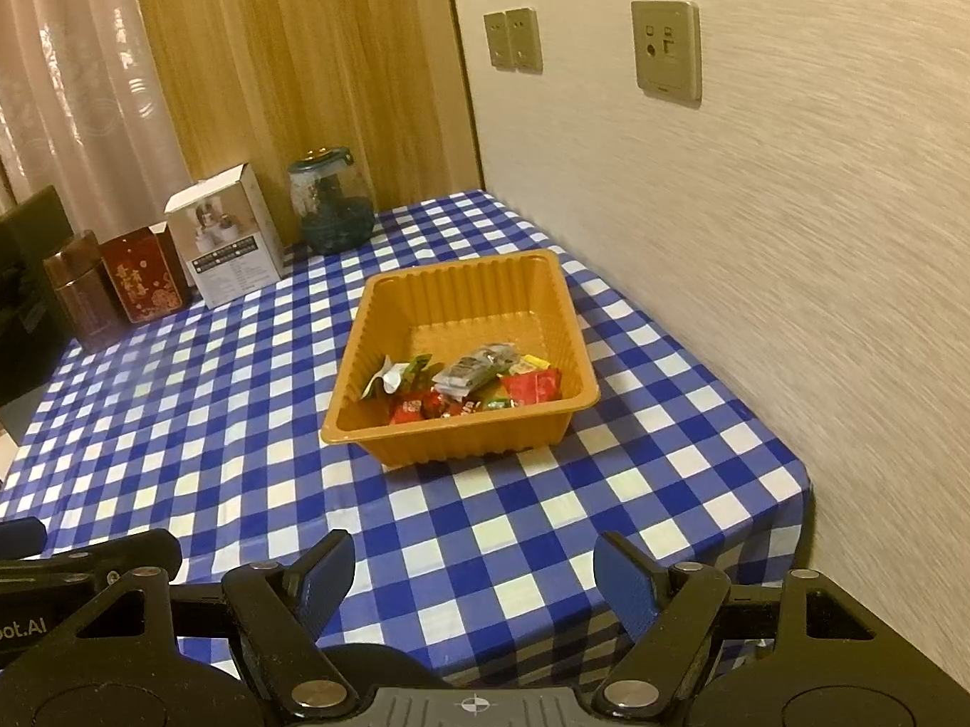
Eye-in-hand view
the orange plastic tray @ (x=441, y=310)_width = 21.3 centimetres
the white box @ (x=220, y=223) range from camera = 70.2 centimetres
